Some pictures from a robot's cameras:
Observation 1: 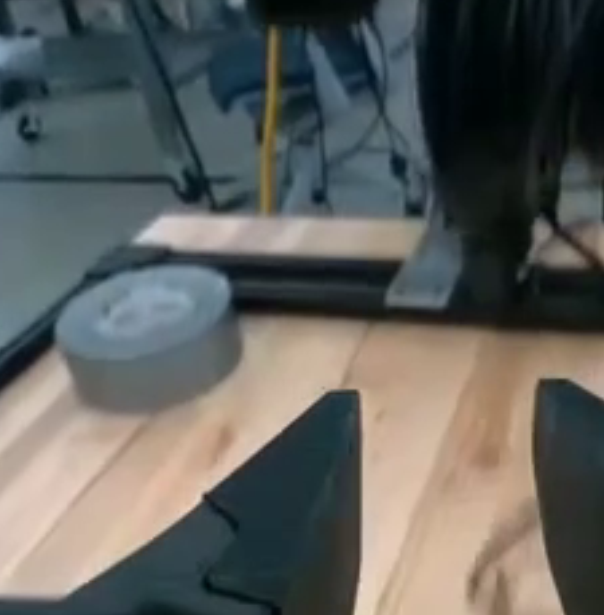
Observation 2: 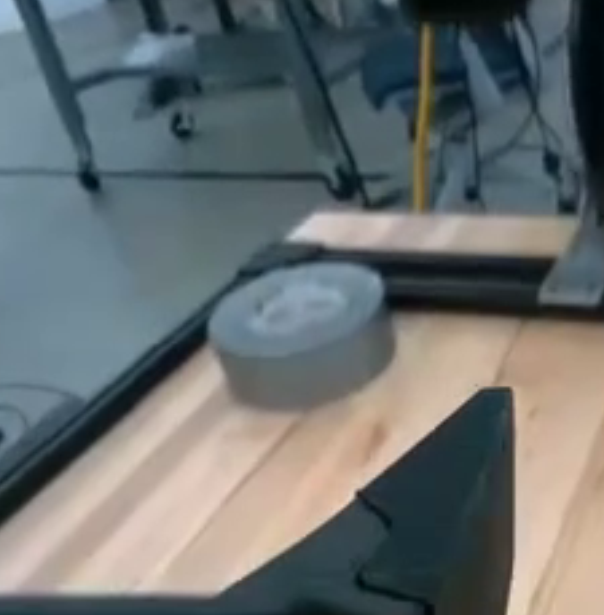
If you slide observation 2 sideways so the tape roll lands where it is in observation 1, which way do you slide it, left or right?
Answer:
left
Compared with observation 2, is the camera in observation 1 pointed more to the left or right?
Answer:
right
